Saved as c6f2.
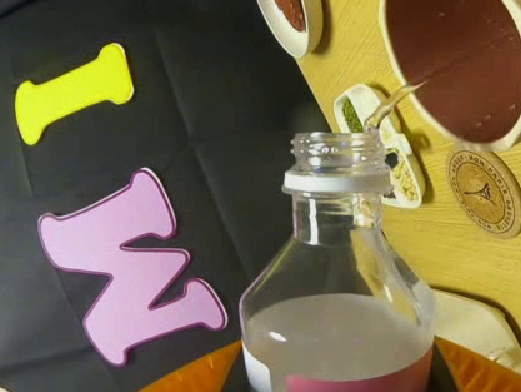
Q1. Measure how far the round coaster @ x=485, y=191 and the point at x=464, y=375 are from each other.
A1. 24.5 cm.

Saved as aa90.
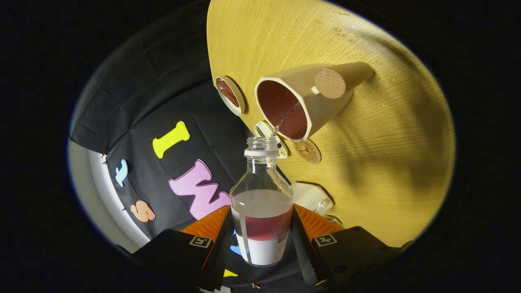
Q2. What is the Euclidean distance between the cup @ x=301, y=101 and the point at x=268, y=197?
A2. 9.3 cm.

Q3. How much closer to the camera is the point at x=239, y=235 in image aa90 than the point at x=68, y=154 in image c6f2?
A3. 64.6 cm.

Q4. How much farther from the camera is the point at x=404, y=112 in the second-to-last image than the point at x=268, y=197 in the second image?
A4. 28.6 cm.

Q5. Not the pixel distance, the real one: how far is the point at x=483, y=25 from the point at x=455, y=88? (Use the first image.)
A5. 3.8 cm.

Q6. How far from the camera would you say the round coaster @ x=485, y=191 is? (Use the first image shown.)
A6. 30.5 cm.

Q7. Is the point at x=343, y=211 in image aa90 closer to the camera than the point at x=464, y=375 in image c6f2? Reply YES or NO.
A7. NO.

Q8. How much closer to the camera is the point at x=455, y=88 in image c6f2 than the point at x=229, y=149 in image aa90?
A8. 56.0 cm.

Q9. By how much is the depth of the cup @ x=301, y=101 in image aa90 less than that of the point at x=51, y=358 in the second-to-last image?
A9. 61.3 cm.

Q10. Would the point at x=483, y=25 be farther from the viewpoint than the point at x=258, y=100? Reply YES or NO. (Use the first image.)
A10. NO.

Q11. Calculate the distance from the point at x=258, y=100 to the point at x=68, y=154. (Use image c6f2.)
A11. 40.1 cm.

